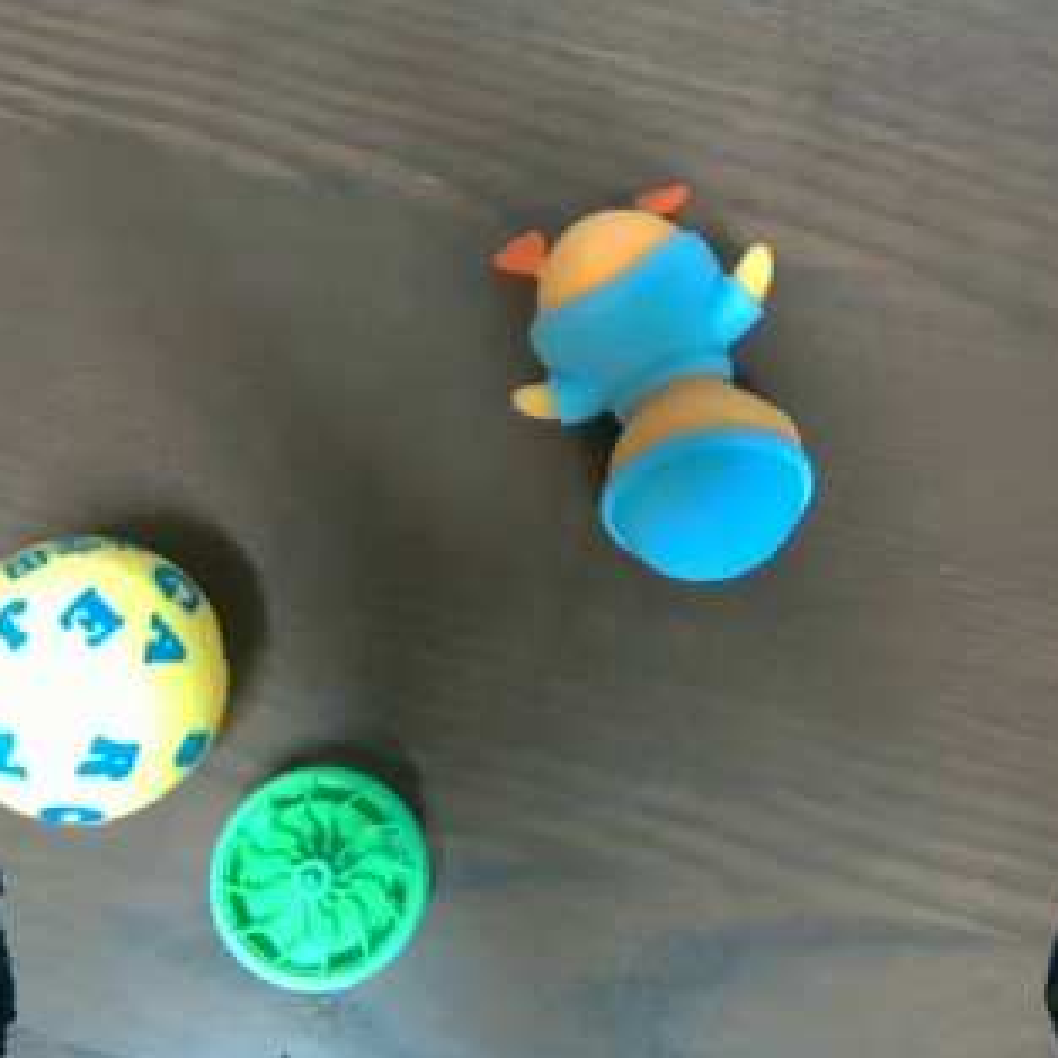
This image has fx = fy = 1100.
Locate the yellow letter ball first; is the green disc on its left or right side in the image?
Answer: right
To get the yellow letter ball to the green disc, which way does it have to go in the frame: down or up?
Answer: down
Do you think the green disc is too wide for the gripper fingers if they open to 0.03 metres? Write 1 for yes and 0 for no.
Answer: 1
